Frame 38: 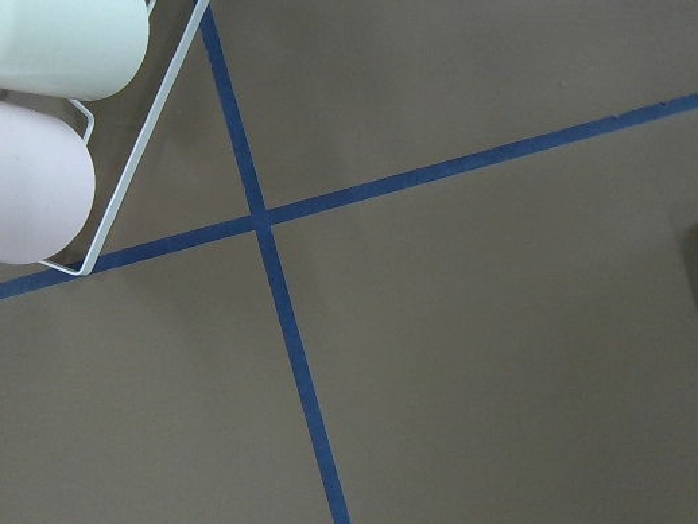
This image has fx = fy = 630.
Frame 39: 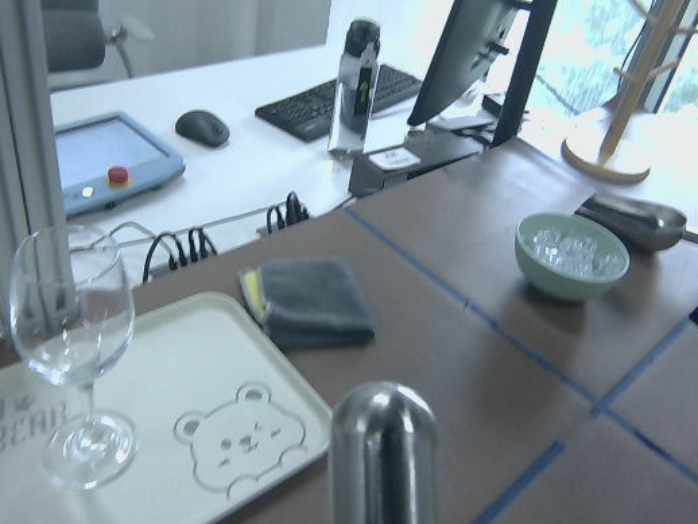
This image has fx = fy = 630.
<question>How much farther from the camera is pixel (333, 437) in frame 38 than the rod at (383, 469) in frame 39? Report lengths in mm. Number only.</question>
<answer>258</answer>
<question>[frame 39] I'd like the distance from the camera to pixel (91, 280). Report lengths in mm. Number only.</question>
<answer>391</answer>
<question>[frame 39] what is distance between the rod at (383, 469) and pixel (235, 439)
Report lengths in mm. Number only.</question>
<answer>438</answer>
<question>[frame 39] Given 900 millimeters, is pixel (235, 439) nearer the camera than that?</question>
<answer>Yes</answer>
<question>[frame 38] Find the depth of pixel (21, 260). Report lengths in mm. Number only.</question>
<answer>291</answer>
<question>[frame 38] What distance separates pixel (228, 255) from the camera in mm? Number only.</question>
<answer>387</answer>
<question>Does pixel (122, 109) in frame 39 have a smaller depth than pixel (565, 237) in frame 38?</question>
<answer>No</answer>
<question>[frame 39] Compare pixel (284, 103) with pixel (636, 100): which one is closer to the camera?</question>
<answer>pixel (636, 100)</answer>
